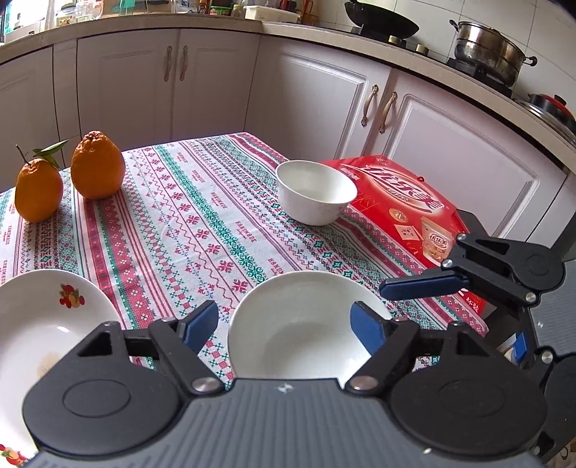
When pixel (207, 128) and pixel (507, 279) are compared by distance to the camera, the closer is pixel (507, 279).
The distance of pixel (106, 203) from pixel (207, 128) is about 0.90 metres.
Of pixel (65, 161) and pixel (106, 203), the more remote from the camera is pixel (65, 161).
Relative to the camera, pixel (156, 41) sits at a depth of 0.66 metres.
